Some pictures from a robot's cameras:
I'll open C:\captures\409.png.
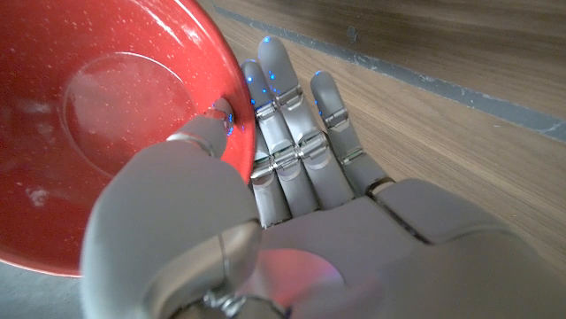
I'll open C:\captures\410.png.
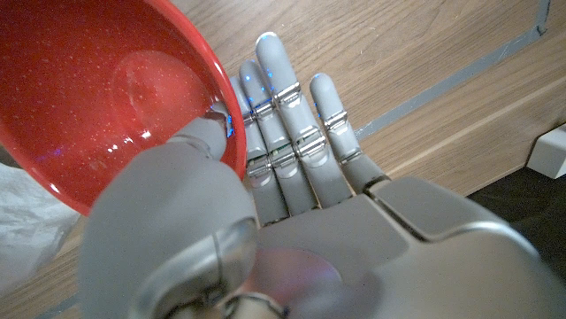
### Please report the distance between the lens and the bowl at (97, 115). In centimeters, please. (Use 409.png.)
15.2

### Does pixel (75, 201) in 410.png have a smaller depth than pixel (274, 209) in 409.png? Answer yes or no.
No

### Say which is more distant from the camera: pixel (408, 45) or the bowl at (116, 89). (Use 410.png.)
pixel (408, 45)

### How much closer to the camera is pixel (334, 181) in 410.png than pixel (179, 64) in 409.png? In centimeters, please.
3.7

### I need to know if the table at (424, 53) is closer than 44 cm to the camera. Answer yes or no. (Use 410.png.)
Yes

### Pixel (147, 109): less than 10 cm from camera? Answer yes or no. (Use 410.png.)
No

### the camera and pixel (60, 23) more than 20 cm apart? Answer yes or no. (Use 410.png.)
No

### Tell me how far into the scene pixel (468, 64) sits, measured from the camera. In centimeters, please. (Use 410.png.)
27.5

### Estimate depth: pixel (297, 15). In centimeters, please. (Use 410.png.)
20.2

